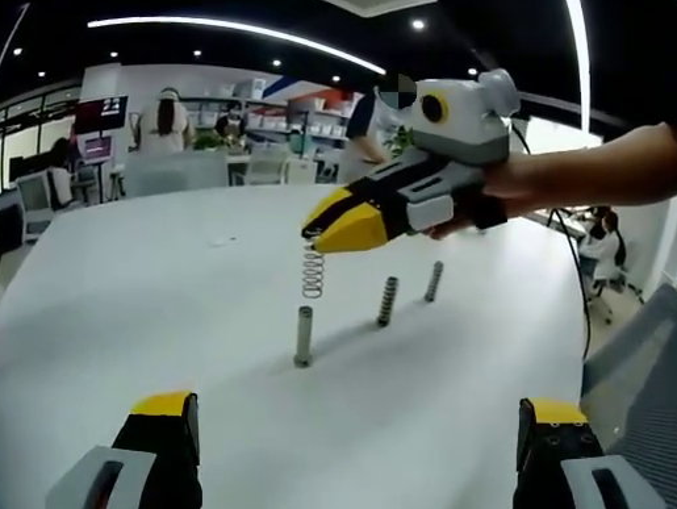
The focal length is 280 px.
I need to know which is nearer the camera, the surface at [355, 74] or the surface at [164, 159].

the surface at [164, 159]

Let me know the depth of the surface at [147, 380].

about 0.181 meters

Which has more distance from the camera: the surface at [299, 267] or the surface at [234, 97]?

the surface at [234, 97]

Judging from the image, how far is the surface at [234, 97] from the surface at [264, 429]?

about 5.027 meters

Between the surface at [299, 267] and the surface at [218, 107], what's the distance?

about 4.692 meters

